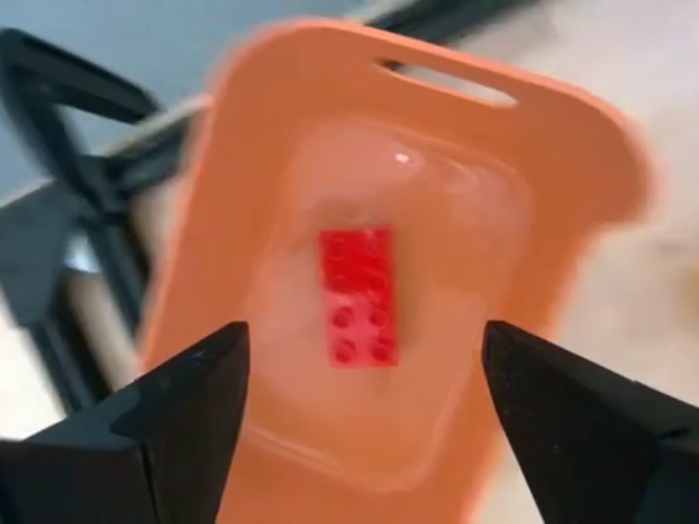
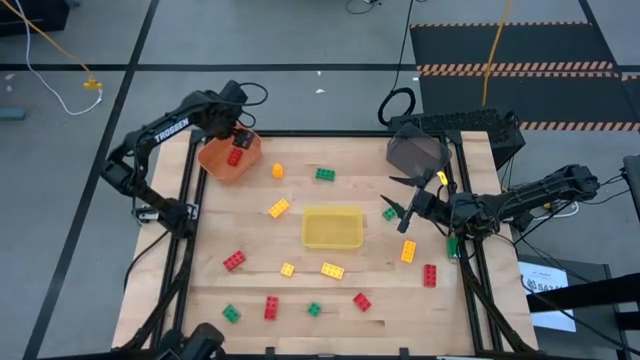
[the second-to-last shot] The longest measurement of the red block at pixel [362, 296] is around 2.5 inches.
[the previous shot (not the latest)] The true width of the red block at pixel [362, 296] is 1.2 inches.
